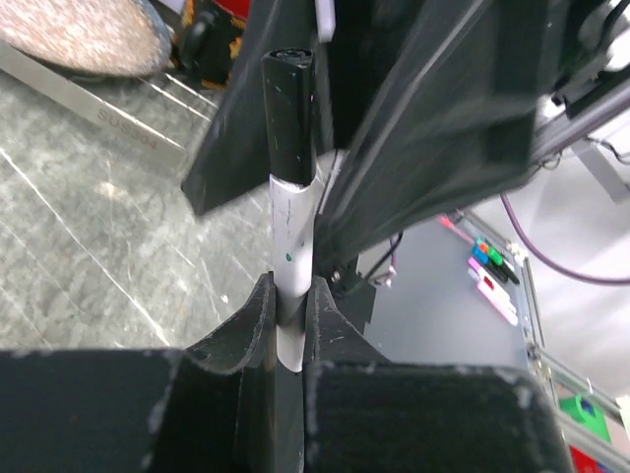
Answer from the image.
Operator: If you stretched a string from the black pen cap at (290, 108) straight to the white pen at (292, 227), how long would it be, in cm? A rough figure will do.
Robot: 4 centimeters or so.
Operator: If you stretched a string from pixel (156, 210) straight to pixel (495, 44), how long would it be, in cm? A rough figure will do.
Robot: 41 centimeters or so.
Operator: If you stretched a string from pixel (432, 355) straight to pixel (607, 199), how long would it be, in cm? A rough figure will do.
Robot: 63 centimeters or so.
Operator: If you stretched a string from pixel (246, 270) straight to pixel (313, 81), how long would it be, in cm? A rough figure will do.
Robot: 41 centimeters or so.
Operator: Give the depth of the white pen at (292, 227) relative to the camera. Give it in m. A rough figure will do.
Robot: I'd say 0.11 meters.
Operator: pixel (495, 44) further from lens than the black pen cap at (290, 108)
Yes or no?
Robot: yes
